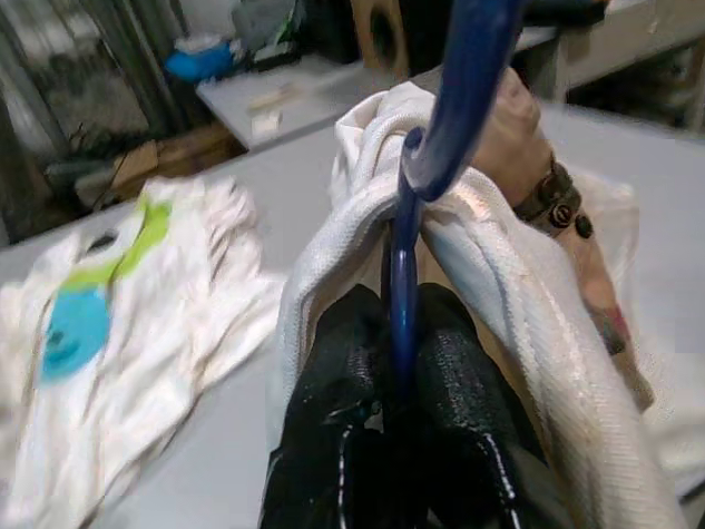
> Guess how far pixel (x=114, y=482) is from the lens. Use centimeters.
About 30.9 centimeters.
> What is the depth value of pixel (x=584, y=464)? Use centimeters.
It's 6.5 centimeters away.
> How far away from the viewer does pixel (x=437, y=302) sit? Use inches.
Around 3.2 inches.
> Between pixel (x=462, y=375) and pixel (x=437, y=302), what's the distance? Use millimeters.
I'd say 19 millimeters.
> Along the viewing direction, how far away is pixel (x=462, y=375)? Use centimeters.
I'd estimate 6.3 centimeters.
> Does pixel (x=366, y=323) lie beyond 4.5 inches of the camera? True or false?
False.
